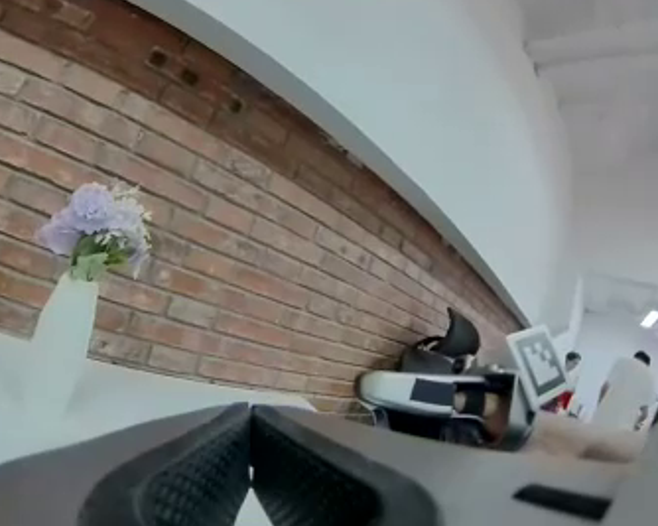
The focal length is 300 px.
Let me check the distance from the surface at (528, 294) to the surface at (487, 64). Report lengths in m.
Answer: about 1.467m
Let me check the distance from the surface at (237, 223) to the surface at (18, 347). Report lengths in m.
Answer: about 0.524m
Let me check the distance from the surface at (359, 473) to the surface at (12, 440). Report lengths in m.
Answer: about 0.429m
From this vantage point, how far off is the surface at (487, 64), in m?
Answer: about 1.099m
